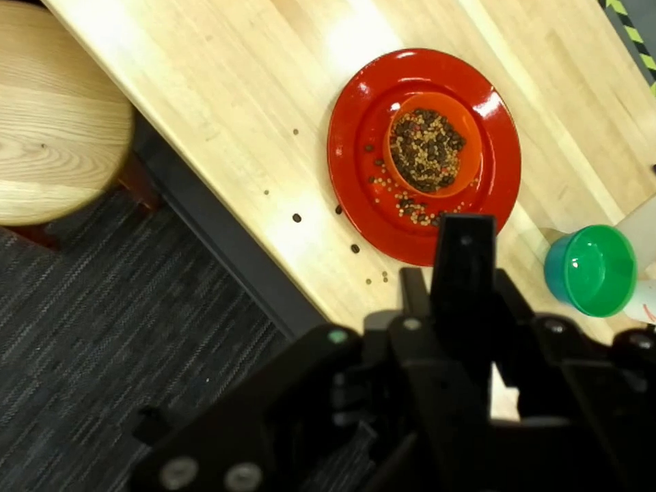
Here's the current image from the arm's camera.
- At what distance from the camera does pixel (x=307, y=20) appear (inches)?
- 22.7 inches
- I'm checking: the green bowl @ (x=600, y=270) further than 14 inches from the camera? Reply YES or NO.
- YES
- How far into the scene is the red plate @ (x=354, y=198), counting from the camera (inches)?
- 22.2 inches
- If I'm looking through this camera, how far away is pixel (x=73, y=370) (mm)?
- 1427 millimetres
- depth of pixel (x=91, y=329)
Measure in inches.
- 56.9 inches
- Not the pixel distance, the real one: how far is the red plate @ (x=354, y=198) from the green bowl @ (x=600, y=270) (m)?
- 0.370 metres
